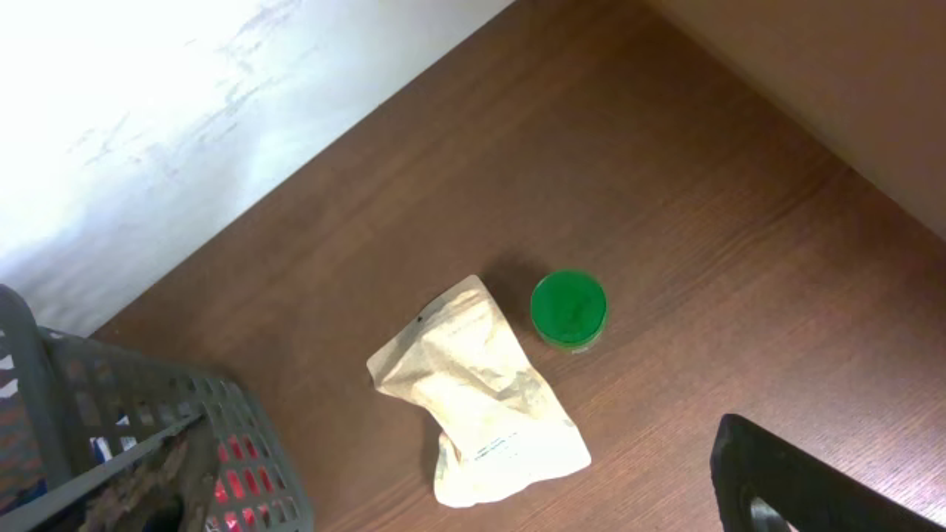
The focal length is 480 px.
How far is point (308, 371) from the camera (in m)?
0.55
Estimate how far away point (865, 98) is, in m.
0.42
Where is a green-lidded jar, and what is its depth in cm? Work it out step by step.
Position in the image: (569, 302)
Edge pixels: (569, 271), (569, 349)
Size in the image = 349 - 271 = 78 px
True size ~ 6.8 cm
Depth = focal length * true size / size in the image = 480 * 6.8 / 78 = 41.8 cm
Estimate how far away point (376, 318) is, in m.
0.54
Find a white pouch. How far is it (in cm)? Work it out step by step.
Position in the image: (451, 364)
Edge pixels: (413, 319), (522, 488)
Size in the image = sqrt((522 - 413)**2 + (488 - 319)**2) = 201 px
True size ~ 19.9 cm
Depth = focal length * true size / size in the image = 480 * 19.9 / 201 = 47.5 cm
